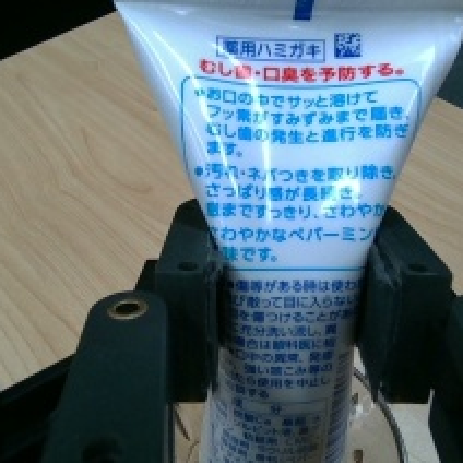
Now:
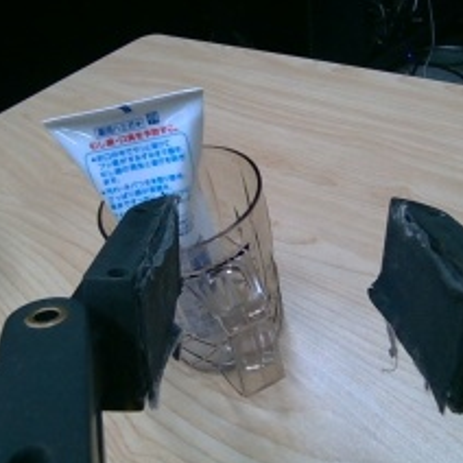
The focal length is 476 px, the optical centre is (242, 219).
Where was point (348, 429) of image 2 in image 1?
out of view
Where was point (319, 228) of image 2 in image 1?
hidden
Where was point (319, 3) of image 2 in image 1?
out of view
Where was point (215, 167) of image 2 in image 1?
hidden
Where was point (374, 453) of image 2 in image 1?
out of view
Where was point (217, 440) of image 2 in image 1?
out of view
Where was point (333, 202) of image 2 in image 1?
hidden
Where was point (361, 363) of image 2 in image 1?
out of view
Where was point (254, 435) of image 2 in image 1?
out of view
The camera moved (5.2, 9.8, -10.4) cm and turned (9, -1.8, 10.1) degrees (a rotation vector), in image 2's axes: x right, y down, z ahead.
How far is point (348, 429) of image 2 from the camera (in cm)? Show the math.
Same point in image 1: out of view, so can't triangulate
Estimated depth ~ 22.4 cm
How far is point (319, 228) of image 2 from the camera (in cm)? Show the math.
Same point in image 1: hidden, so can't triangulate
Estimated depth ~ 32.8 cm
